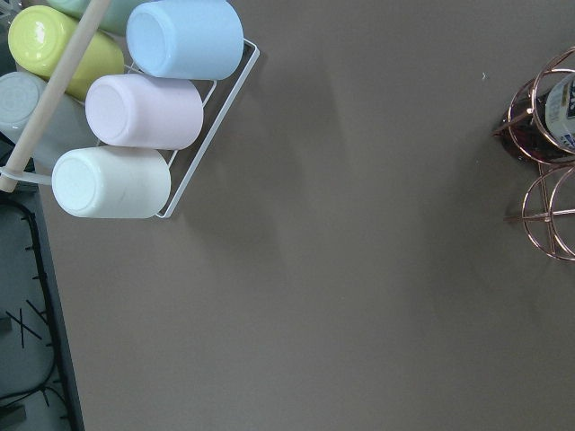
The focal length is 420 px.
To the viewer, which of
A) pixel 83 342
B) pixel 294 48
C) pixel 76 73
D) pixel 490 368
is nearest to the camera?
pixel 76 73

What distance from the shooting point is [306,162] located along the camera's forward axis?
1.528 feet

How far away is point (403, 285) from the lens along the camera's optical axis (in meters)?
0.45

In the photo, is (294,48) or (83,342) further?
(83,342)

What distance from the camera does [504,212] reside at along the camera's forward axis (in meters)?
0.43

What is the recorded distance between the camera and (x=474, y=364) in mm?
433

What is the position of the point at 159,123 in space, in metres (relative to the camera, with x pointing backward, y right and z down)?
(-0.357, -0.110, -0.081)

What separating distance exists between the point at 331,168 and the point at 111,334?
0.33m

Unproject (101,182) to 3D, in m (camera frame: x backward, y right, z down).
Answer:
(-0.337, -0.150, -0.028)

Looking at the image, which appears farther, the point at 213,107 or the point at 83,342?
the point at 83,342

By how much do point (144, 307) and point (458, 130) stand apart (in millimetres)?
407

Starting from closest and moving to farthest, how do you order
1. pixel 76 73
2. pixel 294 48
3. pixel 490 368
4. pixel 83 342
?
pixel 76 73
pixel 490 368
pixel 294 48
pixel 83 342

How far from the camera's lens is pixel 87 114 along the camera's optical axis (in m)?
0.35

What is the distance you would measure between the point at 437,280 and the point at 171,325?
30.6 centimetres

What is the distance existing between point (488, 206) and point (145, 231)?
15.09 inches

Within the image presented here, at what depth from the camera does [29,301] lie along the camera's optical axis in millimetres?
1314

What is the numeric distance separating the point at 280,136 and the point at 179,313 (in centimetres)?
23.8

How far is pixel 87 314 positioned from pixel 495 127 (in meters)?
0.51

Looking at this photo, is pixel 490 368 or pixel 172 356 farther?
pixel 172 356

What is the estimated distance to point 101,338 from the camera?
1.664 ft

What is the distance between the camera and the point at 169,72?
34.5cm

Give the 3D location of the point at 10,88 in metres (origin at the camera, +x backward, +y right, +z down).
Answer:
(-0.352, -0.235, -0.110)

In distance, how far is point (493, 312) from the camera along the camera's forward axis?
0.43m
